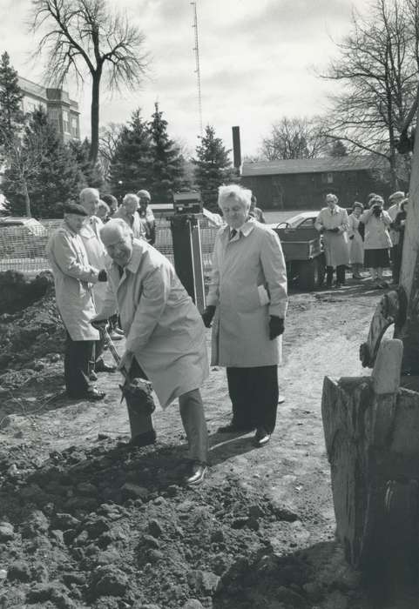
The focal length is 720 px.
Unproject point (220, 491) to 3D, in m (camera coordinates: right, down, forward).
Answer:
(0.07, 1.14, 4.39)

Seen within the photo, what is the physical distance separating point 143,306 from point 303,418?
202 cm

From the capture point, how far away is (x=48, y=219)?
33.1 m

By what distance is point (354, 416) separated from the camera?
3.05 m

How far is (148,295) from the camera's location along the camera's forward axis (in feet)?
14.9

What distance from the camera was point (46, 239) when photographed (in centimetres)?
1454

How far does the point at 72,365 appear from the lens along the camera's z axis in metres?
6.75

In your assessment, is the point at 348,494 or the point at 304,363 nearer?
the point at 348,494

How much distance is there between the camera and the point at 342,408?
317cm

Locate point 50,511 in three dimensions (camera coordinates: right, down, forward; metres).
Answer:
(-0.94, 1.23, 4.24)

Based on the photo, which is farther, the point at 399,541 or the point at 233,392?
the point at 233,392

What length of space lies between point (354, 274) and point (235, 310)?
10398mm

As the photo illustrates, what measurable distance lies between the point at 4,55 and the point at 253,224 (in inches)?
1614

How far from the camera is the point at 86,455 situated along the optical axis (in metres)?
5.14

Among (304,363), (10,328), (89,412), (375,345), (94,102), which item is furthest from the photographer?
(94,102)

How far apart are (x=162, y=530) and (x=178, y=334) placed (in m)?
1.30

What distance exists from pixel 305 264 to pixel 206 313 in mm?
8423

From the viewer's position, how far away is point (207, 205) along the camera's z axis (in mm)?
40469

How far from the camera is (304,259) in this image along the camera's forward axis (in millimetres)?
13180

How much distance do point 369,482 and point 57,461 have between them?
9.00 ft

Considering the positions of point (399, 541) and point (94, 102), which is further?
point (94, 102)

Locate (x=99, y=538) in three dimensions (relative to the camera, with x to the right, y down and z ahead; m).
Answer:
(-0.59, 1.25, 3.85)

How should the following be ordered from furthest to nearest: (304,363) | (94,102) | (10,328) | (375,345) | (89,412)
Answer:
(94,102) → (10,328) → (304,363) → (89,412) → (375,345)
